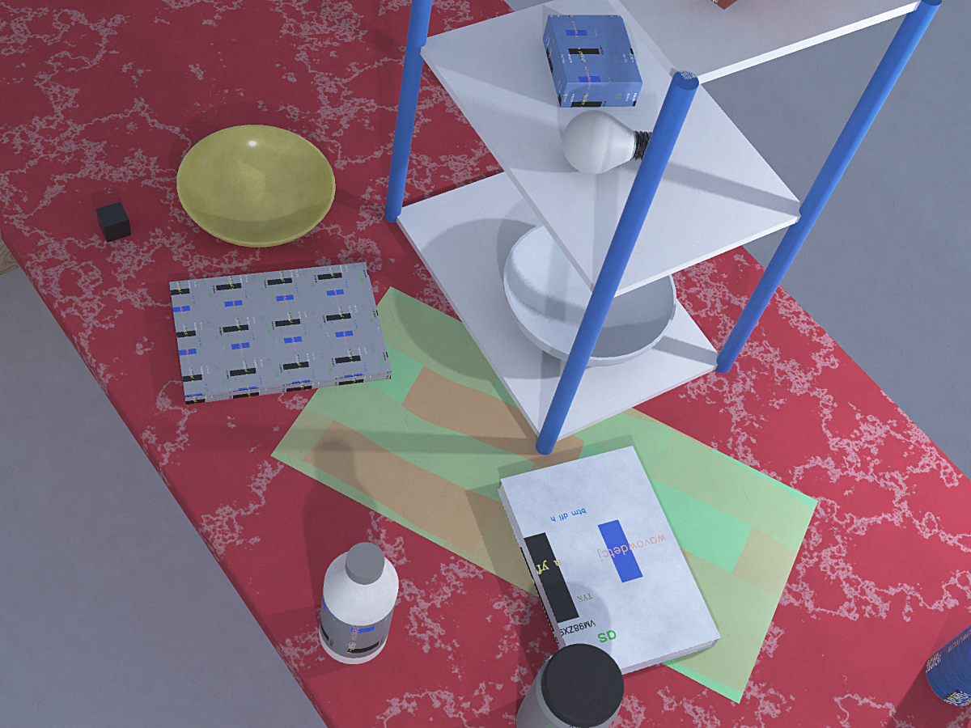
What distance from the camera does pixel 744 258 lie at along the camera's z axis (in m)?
1.408

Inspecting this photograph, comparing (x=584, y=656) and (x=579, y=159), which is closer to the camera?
(x=584, y=656)

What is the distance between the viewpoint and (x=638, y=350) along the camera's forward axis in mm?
1238

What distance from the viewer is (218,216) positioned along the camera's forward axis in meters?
1.325

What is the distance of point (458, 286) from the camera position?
4.317 ft

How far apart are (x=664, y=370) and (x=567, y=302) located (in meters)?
0.123

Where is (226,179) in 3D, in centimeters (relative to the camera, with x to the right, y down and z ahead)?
(-27.5, -19.6, 135.2)

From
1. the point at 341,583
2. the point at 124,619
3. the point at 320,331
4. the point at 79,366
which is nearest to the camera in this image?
the point at 341,583

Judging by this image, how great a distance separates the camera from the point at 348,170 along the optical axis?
139.1 centimetres

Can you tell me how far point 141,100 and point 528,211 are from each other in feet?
1.458

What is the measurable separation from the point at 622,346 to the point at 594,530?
21.2 centimetres

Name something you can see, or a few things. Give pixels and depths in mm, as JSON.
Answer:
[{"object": "block", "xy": [113, 222], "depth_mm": 1276}, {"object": "bottle", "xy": [358, 604], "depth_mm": 999}]

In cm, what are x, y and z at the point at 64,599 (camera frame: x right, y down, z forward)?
(-67.2, 37.6, 202.8)

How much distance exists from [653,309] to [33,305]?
4.650ft

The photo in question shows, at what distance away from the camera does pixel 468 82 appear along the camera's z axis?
1137 mm

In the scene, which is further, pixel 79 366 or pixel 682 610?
pixel 79 366

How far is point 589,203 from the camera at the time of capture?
1081 mm

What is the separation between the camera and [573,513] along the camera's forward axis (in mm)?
1179
